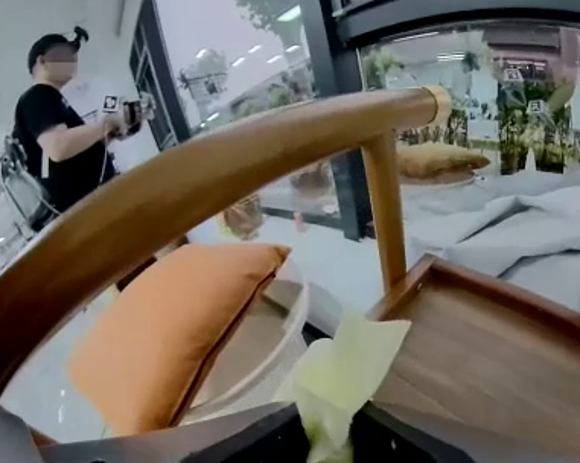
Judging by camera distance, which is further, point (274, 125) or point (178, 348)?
point (178, 348)

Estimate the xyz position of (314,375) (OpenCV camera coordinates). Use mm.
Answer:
(10, 68, 94)

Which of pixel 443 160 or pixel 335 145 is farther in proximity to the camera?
pixel 443 160

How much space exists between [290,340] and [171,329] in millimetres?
228

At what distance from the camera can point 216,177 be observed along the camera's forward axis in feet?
0.253

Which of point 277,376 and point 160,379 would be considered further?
point 277,376

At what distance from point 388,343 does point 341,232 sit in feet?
2.654

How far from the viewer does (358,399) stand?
78mm

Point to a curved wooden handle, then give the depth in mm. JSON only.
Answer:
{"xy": [184, 192], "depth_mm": 72}

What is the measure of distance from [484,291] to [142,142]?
3114mm

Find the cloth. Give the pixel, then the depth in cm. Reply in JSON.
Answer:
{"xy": [346, 383], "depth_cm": 8.4}

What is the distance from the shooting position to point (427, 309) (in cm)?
13.6

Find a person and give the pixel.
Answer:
(64, 130)

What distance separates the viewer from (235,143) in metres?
0.081

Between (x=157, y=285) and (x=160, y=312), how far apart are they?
3.95 inches

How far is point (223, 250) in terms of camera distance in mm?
586

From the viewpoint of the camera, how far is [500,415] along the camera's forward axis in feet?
0.199

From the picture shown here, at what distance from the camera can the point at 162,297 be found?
461mm

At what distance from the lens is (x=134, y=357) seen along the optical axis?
34.1 centimetres

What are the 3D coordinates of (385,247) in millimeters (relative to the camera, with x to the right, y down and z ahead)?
(66, 9, 151)
